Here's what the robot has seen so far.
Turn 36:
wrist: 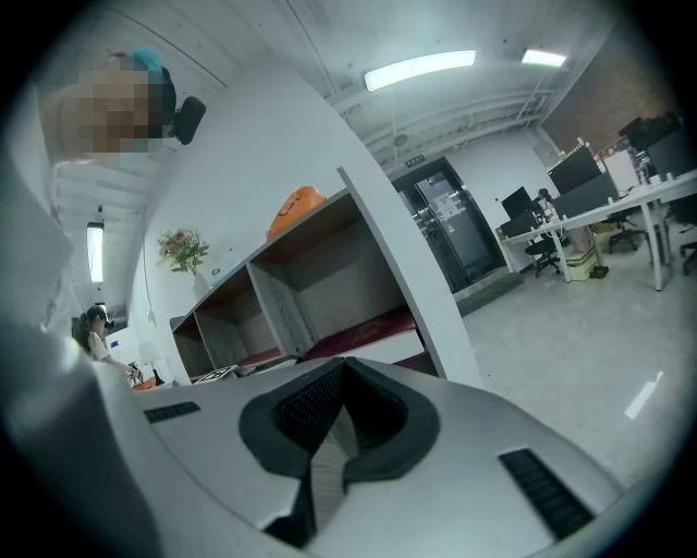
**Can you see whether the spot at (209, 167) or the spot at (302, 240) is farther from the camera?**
The spot at (209, 167)

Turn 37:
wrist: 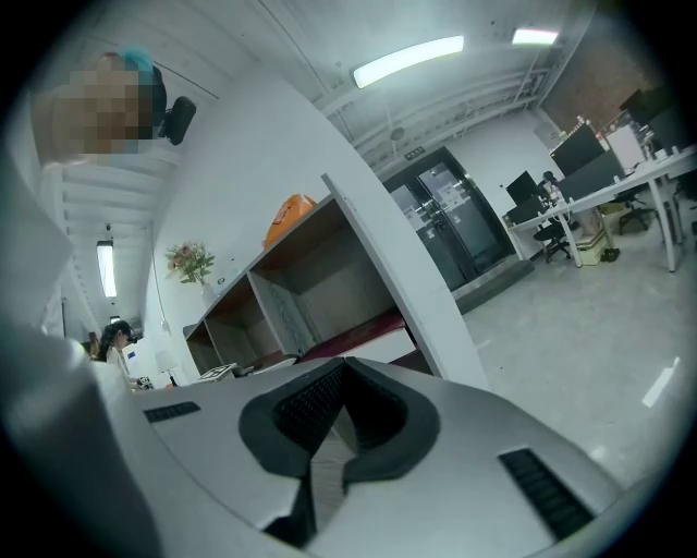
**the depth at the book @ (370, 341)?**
232 millimetres

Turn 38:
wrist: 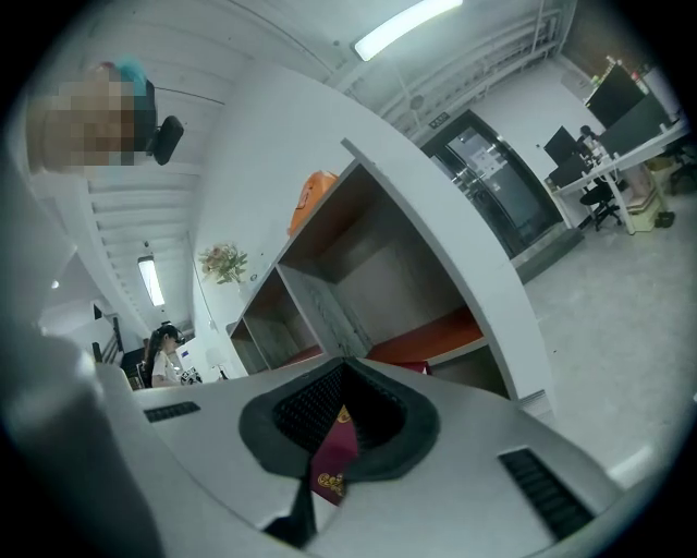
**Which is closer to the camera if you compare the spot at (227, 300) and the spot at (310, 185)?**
The spot at (310, 185)

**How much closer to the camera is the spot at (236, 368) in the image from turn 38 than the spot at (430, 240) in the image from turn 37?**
1513 millimetres

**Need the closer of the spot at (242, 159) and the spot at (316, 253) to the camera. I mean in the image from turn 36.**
The spot at (316, 253)

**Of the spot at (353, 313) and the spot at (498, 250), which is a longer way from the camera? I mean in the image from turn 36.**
The spot at (498, 250)

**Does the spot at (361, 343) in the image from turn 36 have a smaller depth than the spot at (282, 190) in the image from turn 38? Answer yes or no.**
Yes

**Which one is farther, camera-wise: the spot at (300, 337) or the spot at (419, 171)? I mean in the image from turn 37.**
The spot at (419, 171)

